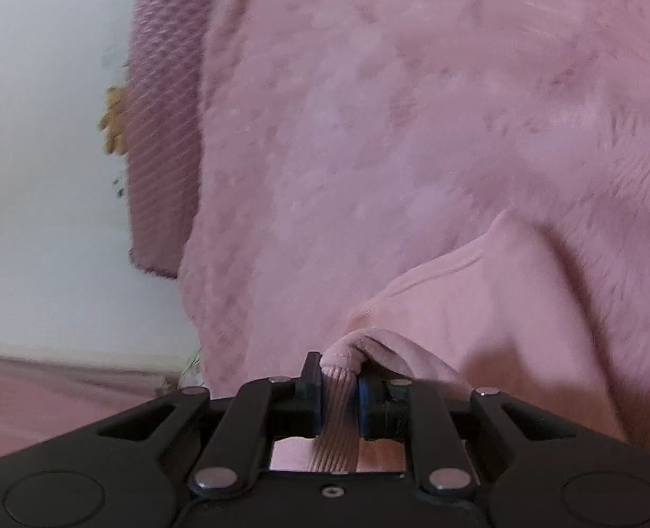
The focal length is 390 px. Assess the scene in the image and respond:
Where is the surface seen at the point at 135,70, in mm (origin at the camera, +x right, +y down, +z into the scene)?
(-635, -650, 1093)

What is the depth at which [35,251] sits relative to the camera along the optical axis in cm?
153.0

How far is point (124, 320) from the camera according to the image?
1621 mm

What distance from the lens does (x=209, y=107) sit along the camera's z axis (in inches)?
43.78

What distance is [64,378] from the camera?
4.695 feet

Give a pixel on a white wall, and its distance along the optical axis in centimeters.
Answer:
(13, 142), 125.8 centimeters

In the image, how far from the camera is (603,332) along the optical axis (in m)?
0.150

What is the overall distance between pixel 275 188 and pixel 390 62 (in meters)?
0.455

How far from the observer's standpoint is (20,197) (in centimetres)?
143.0

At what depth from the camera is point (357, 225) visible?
44.1 cm

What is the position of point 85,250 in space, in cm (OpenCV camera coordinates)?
(-116.7, -7.6, 166.1)

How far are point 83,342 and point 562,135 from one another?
6.105ft

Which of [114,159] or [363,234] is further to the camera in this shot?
[114,159]

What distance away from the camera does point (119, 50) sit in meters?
1.201

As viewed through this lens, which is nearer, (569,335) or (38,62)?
(569,335)

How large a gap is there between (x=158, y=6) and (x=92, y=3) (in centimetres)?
40.0

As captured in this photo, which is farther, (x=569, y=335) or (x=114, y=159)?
(x=114, y=159)

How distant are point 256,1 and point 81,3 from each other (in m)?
0.805
